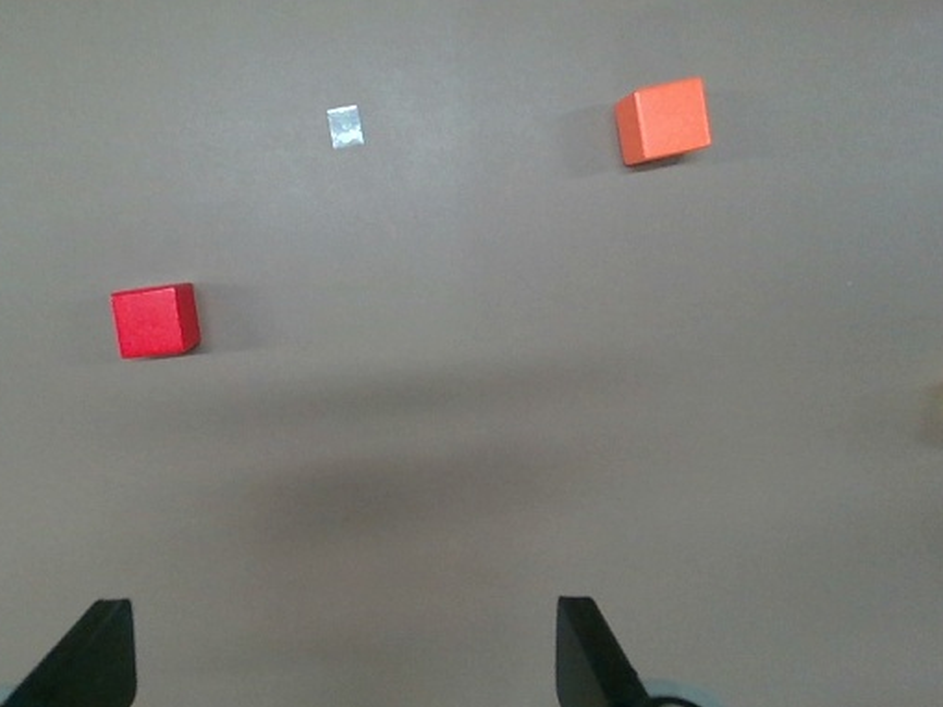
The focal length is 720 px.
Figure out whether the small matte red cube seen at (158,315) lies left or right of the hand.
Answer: left
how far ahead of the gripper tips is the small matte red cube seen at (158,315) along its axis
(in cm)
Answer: 37
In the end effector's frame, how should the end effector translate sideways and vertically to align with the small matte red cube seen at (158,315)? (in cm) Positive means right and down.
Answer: -16, -5
